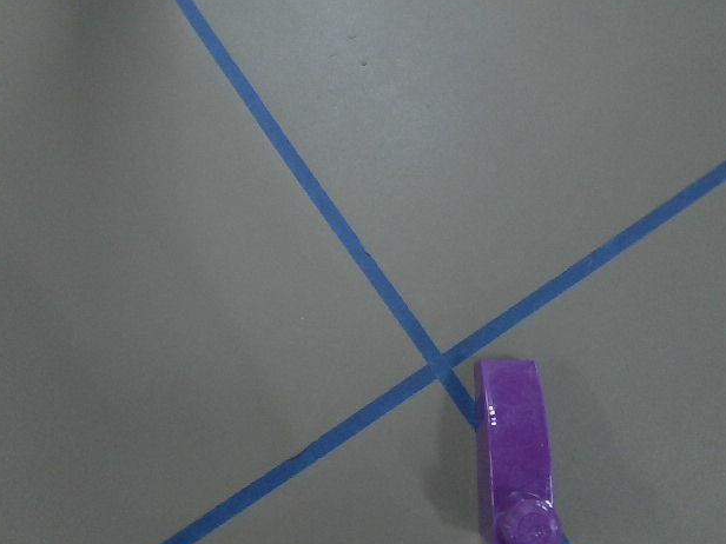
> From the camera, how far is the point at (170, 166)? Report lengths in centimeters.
35.1 centimeters.
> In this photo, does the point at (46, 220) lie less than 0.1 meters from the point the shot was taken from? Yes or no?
No.
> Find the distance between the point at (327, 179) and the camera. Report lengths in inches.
13.6 inches.
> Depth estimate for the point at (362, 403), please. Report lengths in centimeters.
31.7 centimeters.
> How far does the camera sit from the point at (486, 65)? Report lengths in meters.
0.357 meters.
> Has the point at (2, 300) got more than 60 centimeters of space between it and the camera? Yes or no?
No.
